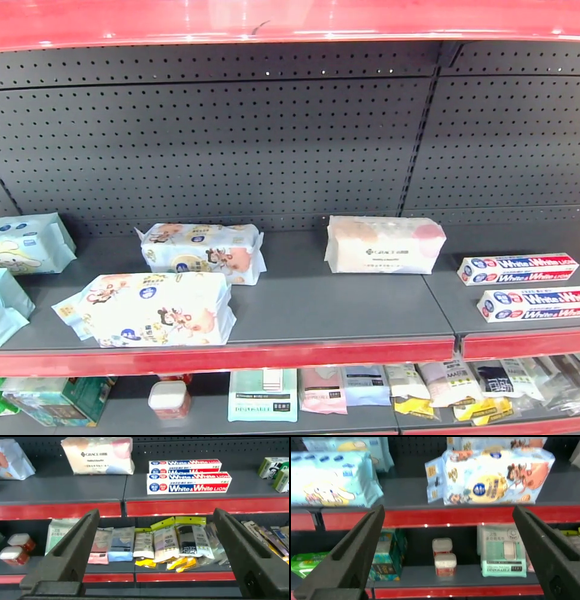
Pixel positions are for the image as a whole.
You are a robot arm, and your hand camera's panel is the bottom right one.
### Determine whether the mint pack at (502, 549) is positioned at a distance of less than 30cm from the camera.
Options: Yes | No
No

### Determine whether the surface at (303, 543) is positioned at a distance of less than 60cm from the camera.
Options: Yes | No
No

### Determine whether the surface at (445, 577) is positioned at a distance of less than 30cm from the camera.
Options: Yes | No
No

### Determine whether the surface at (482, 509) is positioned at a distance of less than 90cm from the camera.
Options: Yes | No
Yes

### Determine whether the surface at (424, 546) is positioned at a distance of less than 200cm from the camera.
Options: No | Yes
Yes

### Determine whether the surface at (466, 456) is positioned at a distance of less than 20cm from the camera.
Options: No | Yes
No

